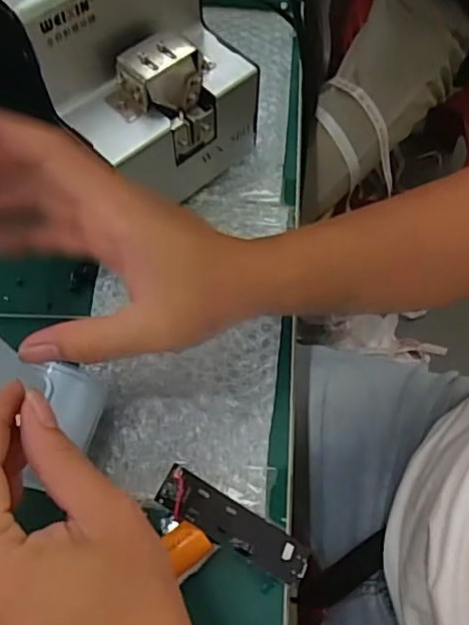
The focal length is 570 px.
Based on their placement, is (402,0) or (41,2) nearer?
(41,2)

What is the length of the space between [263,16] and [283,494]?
16.55 inches

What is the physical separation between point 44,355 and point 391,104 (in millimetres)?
701

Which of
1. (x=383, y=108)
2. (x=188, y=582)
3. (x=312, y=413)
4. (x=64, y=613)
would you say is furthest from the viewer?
(x=383, y=108)

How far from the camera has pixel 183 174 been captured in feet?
1.311

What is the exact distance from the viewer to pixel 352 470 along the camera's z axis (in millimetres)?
479

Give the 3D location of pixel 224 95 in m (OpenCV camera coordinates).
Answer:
(-0.006, -0.140, 0.372)

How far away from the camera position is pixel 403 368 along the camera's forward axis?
53.1 centimetres

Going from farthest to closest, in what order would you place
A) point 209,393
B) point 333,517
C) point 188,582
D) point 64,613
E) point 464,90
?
1. point 464,90
2. point 333,517
3. point 209,393
4. point 188,582
5. point 64,613

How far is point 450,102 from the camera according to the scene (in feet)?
2.966

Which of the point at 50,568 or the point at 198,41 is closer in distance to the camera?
the point at 50,568

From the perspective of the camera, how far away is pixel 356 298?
0.330 metres

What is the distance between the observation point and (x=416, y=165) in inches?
56.22

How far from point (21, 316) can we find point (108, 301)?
0.183 ft

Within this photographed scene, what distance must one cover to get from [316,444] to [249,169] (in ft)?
0.806

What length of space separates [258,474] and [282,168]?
232 millimetres

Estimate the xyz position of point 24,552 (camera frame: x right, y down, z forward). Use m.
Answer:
(-0.070, 0.081, 0.197)

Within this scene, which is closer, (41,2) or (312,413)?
(41,2)

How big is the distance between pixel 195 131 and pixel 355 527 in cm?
32.4

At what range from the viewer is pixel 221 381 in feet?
1.178

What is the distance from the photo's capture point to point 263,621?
0.988ft

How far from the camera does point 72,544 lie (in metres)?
0.206

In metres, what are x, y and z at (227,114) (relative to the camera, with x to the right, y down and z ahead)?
(-0.004, -0.134, 0.391)
